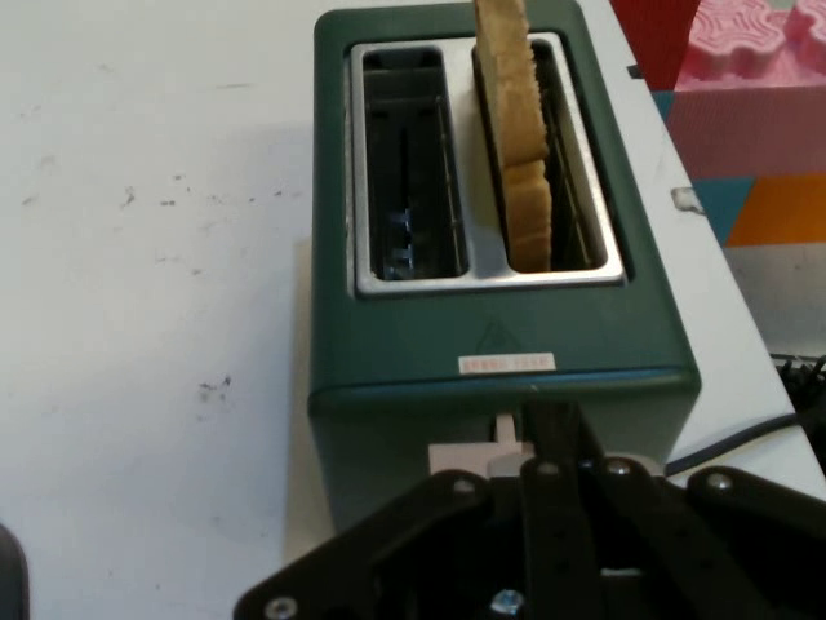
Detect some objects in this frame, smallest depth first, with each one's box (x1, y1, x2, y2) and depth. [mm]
bread slice: [475, 0, 551, 273]; 257 mm
black plastic object: [0, 524, 28, 620]; 367 mm
black plastic object: [364, 49, 468, 280]; 403 mm
pink silicone mold: [683, 0, 786, 80]; 957 mm

